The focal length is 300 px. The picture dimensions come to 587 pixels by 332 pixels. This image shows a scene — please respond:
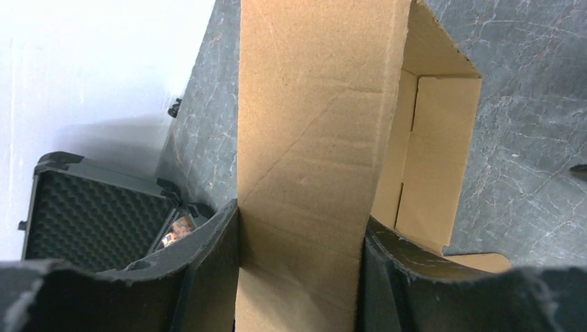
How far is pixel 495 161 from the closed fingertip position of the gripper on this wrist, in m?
0.242

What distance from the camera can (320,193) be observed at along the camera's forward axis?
10.7cm

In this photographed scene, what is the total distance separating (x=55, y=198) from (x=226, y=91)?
322mm

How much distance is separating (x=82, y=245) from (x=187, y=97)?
350mm

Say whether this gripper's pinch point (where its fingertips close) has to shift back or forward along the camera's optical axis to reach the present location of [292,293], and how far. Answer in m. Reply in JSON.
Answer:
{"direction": "back", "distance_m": 0.027}

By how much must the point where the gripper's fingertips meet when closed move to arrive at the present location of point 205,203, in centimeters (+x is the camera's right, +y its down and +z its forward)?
(-17.6, 5.1, 42.2)

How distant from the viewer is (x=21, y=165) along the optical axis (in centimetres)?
48.1

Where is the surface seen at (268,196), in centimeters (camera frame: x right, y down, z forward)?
(-1.2, 1.2, 11.8)

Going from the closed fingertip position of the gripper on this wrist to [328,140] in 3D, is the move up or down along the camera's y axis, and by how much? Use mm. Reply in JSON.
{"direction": "up", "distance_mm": 27}

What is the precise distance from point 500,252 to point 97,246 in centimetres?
66.5

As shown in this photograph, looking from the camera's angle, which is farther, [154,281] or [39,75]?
[39,75]

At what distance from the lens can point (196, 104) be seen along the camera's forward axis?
0.551 m

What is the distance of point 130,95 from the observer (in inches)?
20.91

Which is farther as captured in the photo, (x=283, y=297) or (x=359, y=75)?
(x=283, y=297)

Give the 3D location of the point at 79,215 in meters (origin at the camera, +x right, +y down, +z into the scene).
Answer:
(-0.374, 0.083, 0.508)

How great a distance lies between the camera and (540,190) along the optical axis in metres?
0.273

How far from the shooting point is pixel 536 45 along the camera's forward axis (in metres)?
0.262

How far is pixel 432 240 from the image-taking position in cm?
33.0

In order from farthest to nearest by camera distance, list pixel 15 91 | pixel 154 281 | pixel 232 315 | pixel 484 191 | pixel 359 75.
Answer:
pixel 15 91
pixel 484 191
pixel 232 315
pixel 359 75
pixel 154 281

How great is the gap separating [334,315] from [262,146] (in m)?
0.071

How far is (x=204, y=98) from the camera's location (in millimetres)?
535

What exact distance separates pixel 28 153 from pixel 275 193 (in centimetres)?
55.9

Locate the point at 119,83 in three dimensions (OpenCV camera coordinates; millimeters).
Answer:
(-302, -141, 501)

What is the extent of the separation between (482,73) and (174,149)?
0.545 meters

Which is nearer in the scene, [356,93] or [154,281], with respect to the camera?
[154,281]

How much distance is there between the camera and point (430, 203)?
326mm

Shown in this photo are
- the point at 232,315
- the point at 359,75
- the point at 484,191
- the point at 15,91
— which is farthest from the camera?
the point at 15,91
